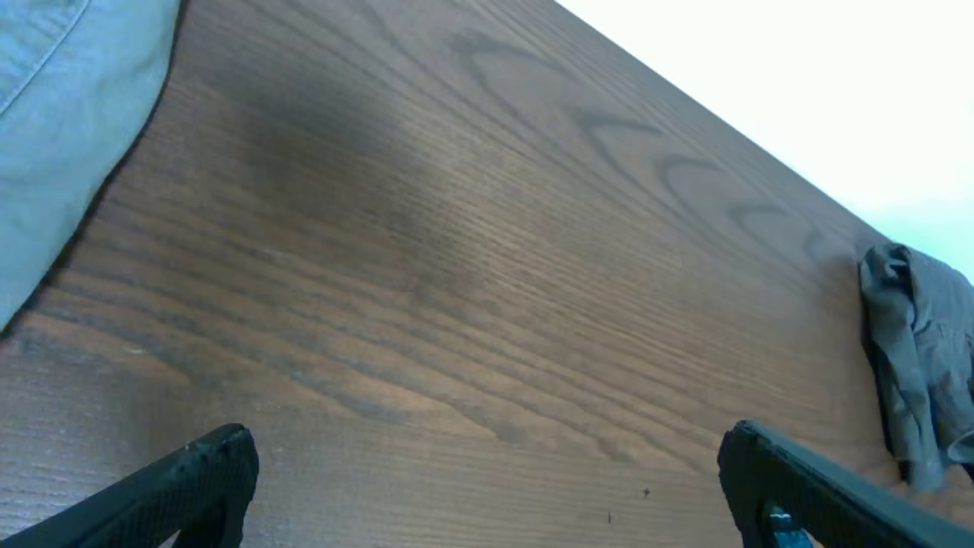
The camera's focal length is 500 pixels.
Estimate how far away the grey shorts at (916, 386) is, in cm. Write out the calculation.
Physical span ≈ 26.7 cm
Endpoints: (916, 251), (916, 489)
Span in the image = 489 − 251 = 238 px
Depth = focal length × physical span ÷ span in the image = 500 × 26.7 ÷ 238 = 56.1 cm
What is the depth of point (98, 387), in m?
0.199
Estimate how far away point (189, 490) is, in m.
0.075
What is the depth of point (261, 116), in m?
0.260
